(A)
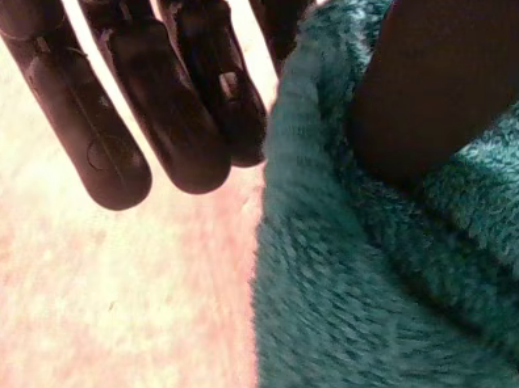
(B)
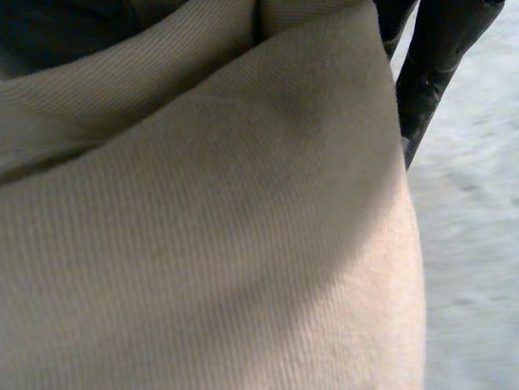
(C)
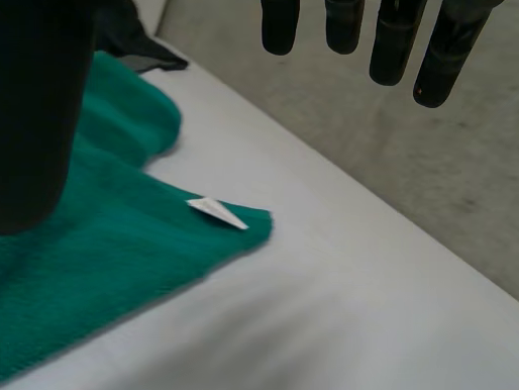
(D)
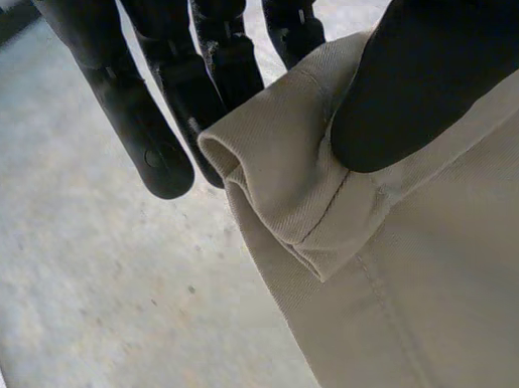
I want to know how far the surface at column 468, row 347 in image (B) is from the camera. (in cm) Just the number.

41.5

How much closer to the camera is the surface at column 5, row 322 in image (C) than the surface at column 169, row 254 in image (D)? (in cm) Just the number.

43.9

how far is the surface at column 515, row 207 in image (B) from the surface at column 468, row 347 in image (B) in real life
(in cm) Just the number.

18.5

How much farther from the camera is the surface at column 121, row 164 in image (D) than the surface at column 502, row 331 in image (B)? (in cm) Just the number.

36.2

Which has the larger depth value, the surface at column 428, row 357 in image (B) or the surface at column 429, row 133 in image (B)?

surface at column 429, row 133 in image (B)

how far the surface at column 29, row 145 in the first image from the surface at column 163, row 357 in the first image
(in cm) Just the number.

30.7

